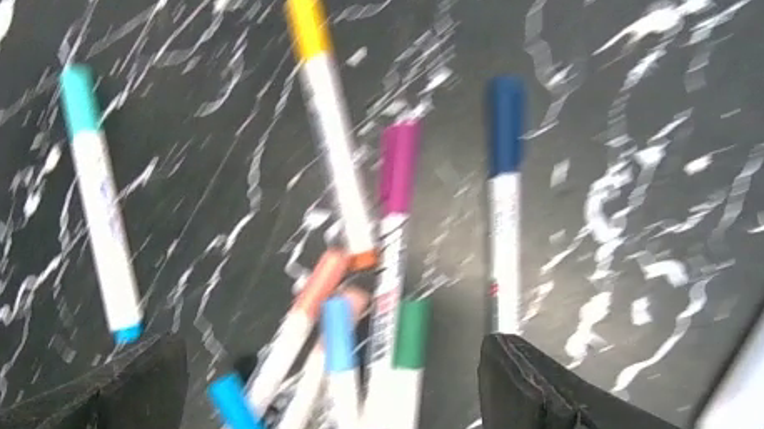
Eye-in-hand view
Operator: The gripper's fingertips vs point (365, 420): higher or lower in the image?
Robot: Higher.
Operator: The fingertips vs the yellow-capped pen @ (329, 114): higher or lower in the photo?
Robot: Lower.
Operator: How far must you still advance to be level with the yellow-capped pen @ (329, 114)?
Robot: Approximately 5.8 in.
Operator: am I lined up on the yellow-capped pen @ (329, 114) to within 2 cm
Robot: No
